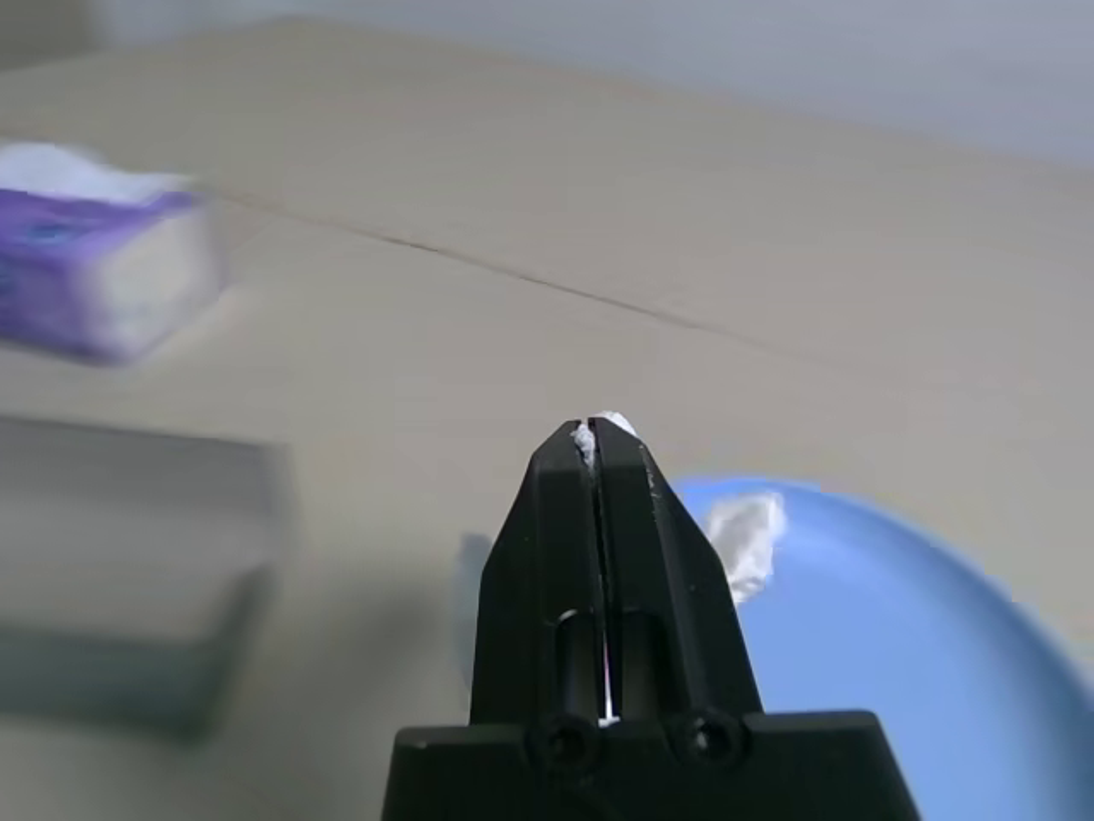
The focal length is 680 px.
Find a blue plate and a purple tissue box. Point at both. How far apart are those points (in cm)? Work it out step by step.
Blue plate: pixel (872, 620), depth: about 26.4 cm
Purple tissue box: pixel (99, 277), depth: about 33.4 cm
Offset in the image plane: about 38.0 cm
Depth offset = 33.4 - 26.4 = 7.0 cm
Distance = sqrt(offset in the image plane^2 + depth offset^2) = sqrt(38.0^2 + 7.0^2) = 38.6 cm
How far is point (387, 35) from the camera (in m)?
1.006
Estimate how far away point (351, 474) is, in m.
0.314
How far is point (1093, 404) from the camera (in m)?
0.413
